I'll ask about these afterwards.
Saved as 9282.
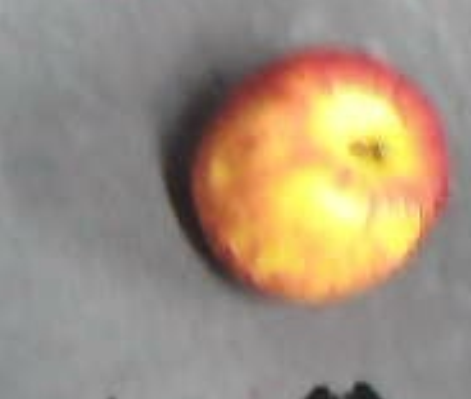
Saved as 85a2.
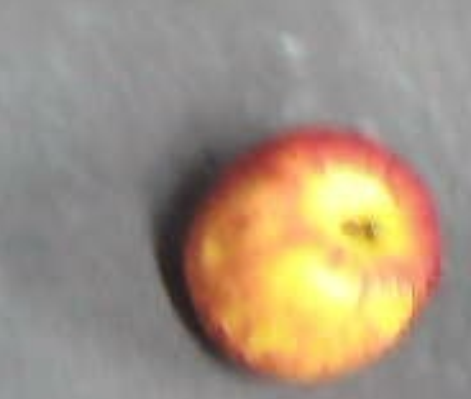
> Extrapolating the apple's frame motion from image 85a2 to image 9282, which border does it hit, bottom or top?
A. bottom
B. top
B. top
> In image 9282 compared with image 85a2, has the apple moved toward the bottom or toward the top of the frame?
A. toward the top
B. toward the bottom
A. toward the top
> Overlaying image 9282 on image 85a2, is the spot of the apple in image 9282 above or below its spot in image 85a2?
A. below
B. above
B. above
